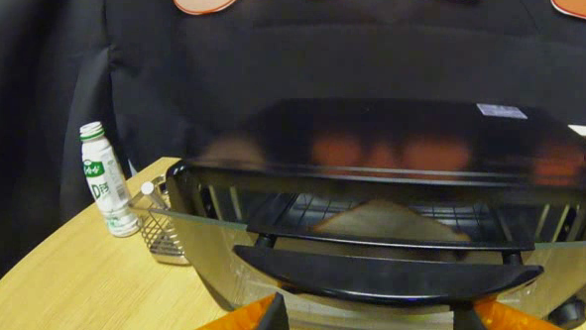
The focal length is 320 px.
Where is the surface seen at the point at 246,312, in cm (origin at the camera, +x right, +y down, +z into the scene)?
(-2.4, 7.3, 12.8)

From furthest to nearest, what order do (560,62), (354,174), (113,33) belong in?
(113,33) → (560,62) → (354,174)

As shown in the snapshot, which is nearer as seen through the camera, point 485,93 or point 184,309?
point 184,309

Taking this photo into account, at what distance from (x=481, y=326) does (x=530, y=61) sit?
0.588 meters

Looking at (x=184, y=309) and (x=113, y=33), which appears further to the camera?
(x=113, y=33)

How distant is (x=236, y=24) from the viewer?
0.649 m

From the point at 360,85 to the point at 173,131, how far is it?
0.530 m

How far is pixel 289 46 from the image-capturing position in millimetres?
627

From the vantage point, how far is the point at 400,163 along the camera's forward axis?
171mm

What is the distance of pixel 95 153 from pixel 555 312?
529mm

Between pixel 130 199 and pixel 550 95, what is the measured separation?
2.473 ft

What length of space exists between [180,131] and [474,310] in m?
0.846

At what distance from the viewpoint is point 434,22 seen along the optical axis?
1.630 feet

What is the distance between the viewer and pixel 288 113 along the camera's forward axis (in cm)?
29.5

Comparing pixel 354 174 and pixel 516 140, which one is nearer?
pixel 354 174

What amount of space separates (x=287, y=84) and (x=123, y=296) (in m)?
0.541

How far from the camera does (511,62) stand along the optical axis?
1.539 ft

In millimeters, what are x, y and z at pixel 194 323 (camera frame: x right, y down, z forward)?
(-111, 180, 283)

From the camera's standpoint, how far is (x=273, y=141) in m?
0.225

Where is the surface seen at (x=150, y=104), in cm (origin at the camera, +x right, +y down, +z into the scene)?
(-41.3, -19.0, 84.4)

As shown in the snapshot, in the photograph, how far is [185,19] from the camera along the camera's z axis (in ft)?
2.269

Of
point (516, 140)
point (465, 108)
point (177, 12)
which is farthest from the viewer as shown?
point (177, 12)

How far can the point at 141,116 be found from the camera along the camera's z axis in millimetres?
877
